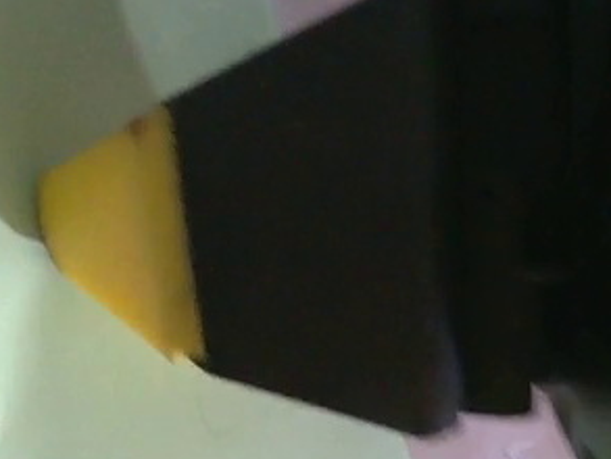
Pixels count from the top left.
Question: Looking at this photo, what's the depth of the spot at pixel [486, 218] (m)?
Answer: 0.102 metres

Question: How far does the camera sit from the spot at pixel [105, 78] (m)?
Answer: 0.143 metres

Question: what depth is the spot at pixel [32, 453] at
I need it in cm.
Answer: 13.0 centimetres

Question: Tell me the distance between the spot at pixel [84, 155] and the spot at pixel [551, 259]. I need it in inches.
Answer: 2.6 inches

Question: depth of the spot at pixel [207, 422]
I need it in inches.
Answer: 6.0 inches

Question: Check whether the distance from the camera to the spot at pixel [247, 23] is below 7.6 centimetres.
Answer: no

